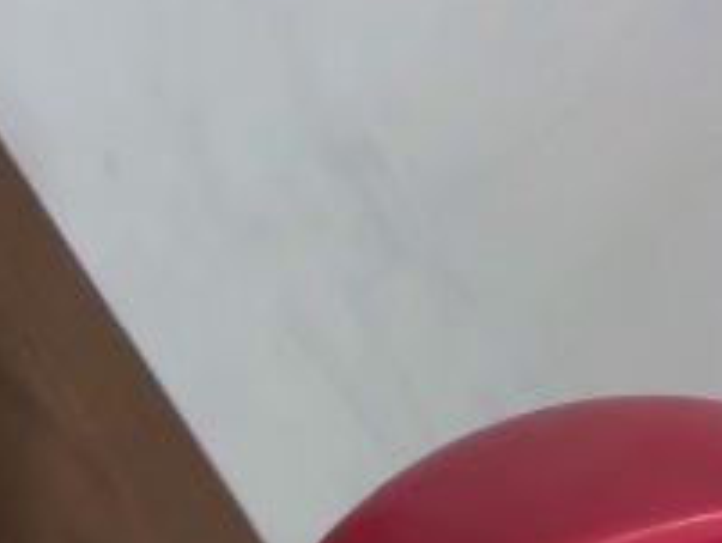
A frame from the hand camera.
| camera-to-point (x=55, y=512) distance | 0.470 meters |
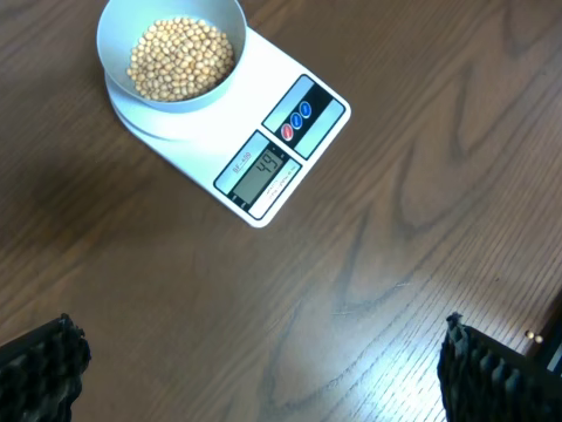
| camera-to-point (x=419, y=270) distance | 0.369 meters |
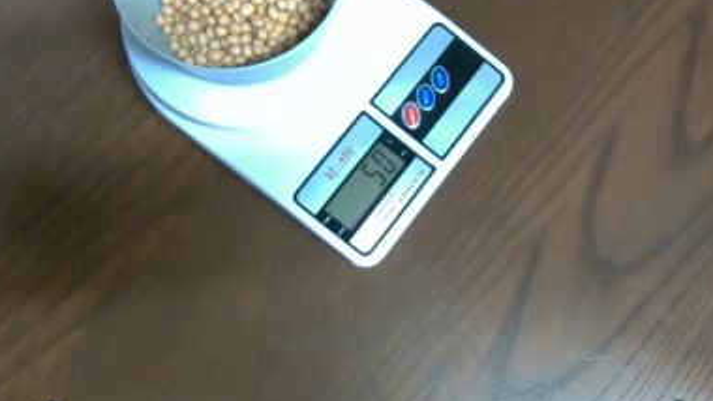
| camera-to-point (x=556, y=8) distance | 0.405 meters |
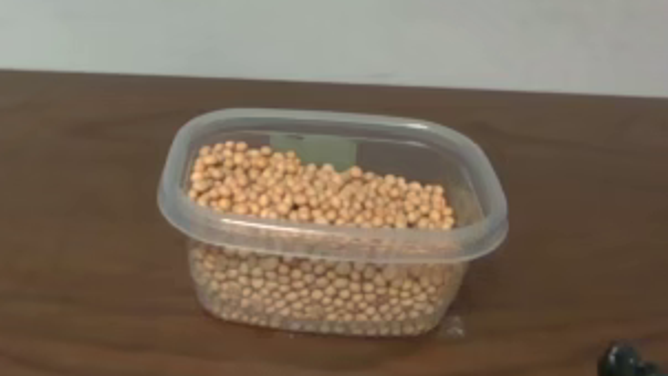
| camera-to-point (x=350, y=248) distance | 0.313 meters |
